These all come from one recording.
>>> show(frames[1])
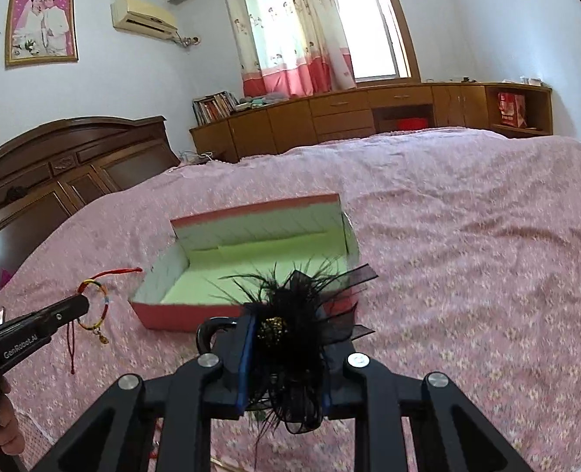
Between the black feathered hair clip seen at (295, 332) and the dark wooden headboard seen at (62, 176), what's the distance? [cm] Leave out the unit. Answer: 139.6
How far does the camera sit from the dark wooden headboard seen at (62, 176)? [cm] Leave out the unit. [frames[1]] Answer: 91.1
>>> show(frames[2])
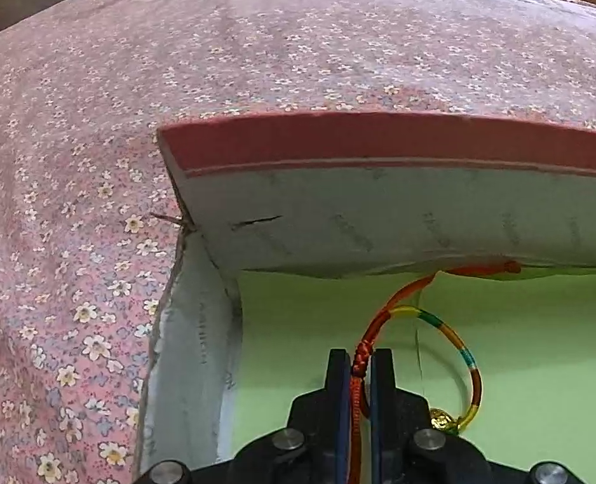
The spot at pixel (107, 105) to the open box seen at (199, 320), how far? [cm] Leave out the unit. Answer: 24.9
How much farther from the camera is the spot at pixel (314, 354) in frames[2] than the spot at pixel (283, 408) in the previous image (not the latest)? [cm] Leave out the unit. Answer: 4.9
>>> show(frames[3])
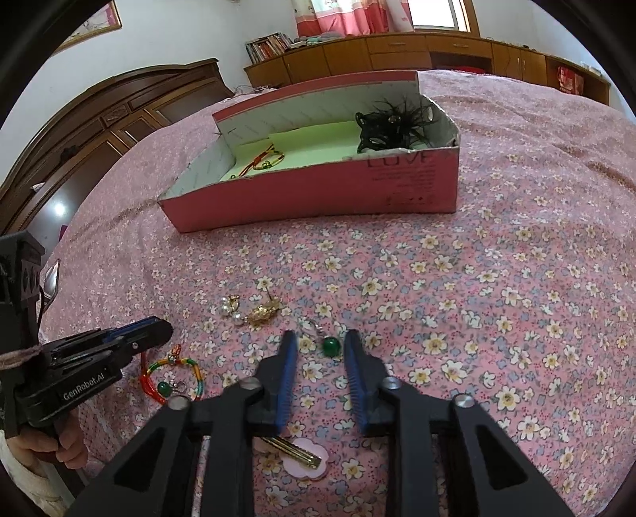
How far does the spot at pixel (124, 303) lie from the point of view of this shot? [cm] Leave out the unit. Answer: 19.2
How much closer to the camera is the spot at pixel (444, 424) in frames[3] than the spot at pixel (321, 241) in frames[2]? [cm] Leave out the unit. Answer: 5.9
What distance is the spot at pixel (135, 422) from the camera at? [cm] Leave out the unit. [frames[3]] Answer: 11.2
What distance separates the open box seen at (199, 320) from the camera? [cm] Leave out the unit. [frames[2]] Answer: 11.5
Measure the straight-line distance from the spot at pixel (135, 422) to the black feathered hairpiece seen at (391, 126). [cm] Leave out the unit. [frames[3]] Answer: 32.5
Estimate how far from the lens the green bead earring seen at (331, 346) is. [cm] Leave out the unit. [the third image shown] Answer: 11.2
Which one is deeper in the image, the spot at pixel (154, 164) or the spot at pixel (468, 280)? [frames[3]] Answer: spot at pixel (154, 164)
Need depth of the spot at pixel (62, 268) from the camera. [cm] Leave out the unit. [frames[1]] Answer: 50.2
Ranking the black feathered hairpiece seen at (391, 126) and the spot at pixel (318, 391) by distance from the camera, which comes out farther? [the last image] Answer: black feathered hairpiece seen at (391, 126)
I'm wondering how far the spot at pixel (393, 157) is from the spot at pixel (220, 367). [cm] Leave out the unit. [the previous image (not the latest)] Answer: 8.9
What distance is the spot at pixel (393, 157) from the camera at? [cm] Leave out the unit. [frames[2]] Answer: 9.2
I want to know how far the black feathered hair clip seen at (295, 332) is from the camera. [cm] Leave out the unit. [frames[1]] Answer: 10.0
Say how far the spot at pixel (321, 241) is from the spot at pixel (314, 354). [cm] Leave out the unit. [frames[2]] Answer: 4.3
